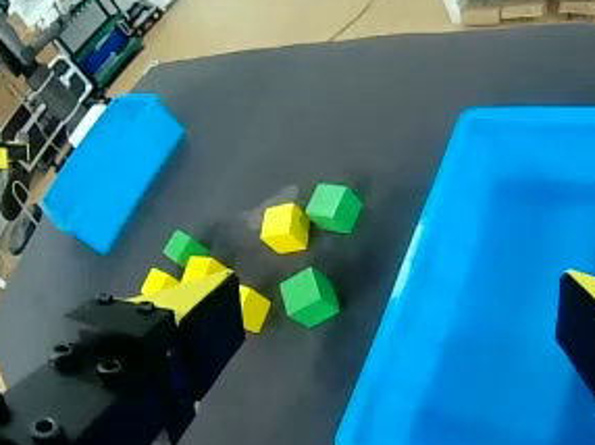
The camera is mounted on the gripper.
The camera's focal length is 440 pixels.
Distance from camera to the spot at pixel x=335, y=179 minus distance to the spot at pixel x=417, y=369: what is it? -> 16.4 centimeters
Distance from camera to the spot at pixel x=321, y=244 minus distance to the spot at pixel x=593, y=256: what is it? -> 15.0 centimeters
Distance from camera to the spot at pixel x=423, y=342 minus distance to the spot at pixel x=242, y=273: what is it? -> -17.0 centimeters
